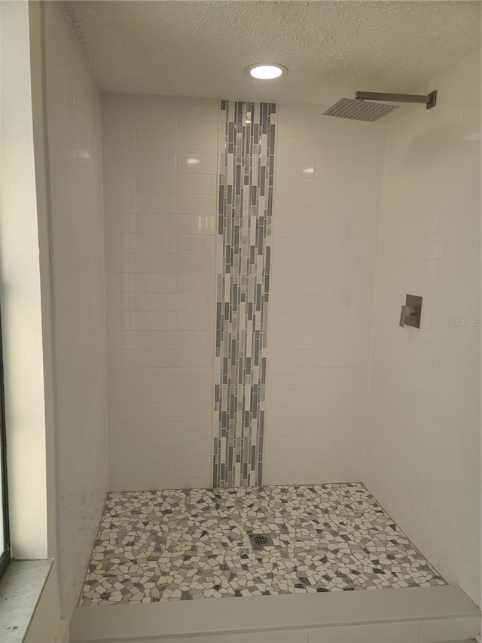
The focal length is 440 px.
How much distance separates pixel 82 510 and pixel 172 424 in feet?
2.69

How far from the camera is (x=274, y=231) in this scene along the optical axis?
253 cm

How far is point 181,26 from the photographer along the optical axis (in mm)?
1613

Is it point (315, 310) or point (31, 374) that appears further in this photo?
point (315, 310)

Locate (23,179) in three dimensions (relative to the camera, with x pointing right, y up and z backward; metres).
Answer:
(-0.61, 0.40, -1.24)

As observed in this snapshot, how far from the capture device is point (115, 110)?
7.65ft

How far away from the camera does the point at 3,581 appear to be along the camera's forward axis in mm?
1328

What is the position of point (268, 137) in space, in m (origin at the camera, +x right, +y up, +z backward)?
(0.15, 1.02, -2.46)

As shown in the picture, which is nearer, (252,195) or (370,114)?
(370,114)

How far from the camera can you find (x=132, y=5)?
4.86 feet

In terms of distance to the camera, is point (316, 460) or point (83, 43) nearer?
point (83, 43)

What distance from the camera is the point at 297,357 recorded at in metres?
2.65

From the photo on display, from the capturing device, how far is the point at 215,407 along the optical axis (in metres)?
2.63

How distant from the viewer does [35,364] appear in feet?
4.35

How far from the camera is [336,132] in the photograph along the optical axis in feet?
8.20

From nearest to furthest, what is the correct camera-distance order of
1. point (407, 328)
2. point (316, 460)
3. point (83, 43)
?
point (83, 43) < point (407, 328) < point (316, 460)

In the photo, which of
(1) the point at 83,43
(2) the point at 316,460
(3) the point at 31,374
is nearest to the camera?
(3) the point at 31,374

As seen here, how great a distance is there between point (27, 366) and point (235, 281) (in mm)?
1397

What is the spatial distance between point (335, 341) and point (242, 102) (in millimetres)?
1449

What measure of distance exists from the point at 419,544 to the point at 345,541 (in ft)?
1.16

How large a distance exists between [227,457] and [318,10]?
7.36ft

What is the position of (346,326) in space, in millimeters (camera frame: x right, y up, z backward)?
(635, -27, -2664)

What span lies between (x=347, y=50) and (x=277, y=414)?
1890 mm
